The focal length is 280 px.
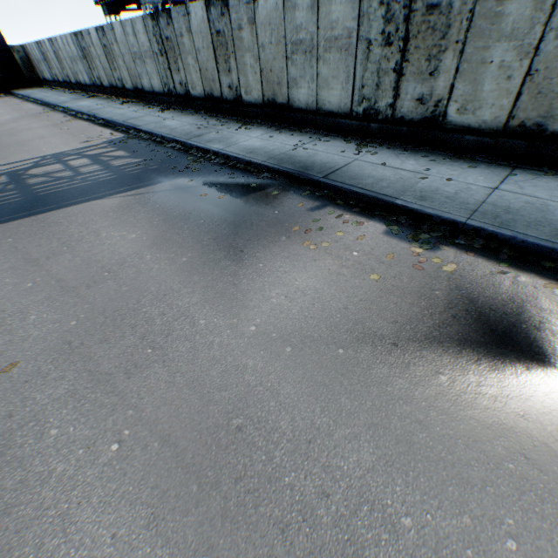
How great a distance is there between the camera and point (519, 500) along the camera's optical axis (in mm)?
2014

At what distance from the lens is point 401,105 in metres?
6.85

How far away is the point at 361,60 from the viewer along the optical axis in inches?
274

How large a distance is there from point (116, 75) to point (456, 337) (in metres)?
22.1

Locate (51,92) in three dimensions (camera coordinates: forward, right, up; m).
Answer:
(24.09, -19.61, 16.08)

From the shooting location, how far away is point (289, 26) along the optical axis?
7.80m

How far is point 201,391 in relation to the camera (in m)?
2.82

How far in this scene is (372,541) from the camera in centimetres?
191

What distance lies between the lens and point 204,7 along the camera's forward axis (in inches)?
376

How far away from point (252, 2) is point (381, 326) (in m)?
10.2

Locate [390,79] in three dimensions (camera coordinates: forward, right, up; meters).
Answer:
(6.74, 2.69, 4.81)

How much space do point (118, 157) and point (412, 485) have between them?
35.6 feet

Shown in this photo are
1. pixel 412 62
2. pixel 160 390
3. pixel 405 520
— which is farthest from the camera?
pixel 412 62

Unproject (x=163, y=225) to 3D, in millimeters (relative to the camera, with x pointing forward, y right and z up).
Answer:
(5453, -2258, 1048)

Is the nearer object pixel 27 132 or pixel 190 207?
pixel 190 207

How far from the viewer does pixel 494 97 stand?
18.4 ft

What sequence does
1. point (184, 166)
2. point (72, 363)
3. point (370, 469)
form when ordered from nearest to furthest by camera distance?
point (370, 469) → point (72, 363) → point (184, 166)

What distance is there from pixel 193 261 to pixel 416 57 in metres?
6.61

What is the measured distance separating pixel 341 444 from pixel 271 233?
136 inches

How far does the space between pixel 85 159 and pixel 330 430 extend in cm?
1098

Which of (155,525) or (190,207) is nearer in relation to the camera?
(155,525)

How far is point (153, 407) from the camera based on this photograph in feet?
8.96

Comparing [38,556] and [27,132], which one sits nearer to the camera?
[38,556]
